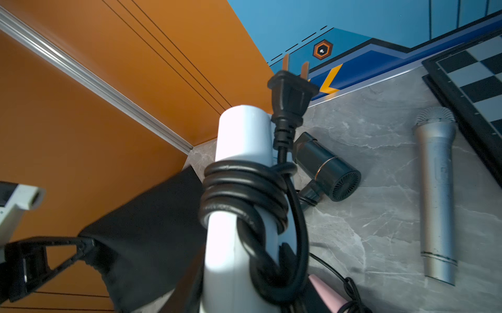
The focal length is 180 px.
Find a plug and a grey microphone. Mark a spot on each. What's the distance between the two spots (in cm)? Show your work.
Plug: pixel (293, 91), depth: about 9.9 cm
Grey microphone: pixel (434, 128), depth: about 26.3 cm
Difference in the image plane: about 25.7 cm
Depth difference = 26.3 - 9.9 = 16.4 cm
Distance = sqrt(difference in the image plane^2 + depth difference^2) = sqrt(25.7^2 + 16.4^2) = 30.5 cm
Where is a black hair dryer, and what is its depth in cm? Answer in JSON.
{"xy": [335, 177], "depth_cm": 29.9}
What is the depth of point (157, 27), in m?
0.480
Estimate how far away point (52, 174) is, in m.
0.579
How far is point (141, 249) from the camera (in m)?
0.279
